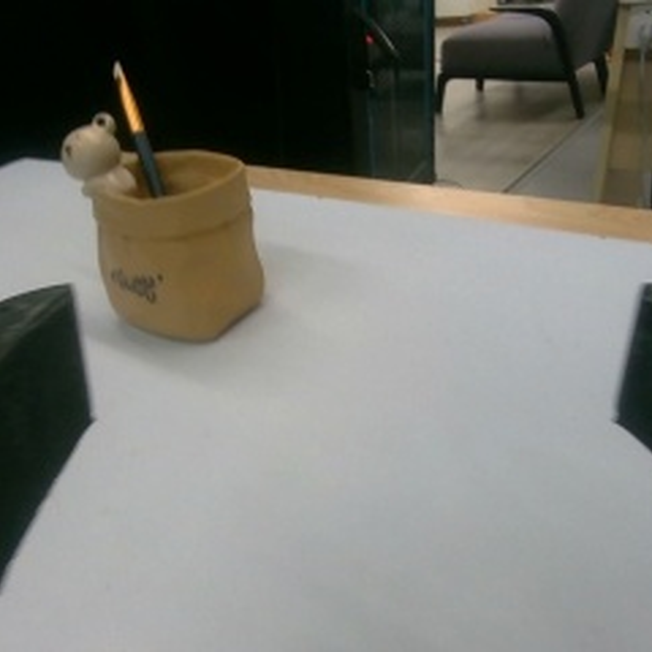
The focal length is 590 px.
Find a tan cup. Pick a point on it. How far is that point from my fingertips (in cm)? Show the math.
Where the fingertips would meet: at (358, 360), depth ~ 11.2 cm
Tan cup: at (183, 275), depth ~ 27.6 cm
Ahead = object depth - fingertip depth = 27.6 - 11.2 = 16.4 cm
Right of the fingertips ~ -6.9 cm
Down from the fingertips ~ -3.0 cm
Total distance = sqrt(ahead**2 + right**2 + down**2) = sqrt(16.4**2 + (-6.9)**2 + (-3.0)**2) = 18.0 cm
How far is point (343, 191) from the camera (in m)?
0.519
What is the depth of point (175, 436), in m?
0.241
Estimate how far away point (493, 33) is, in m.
3.015
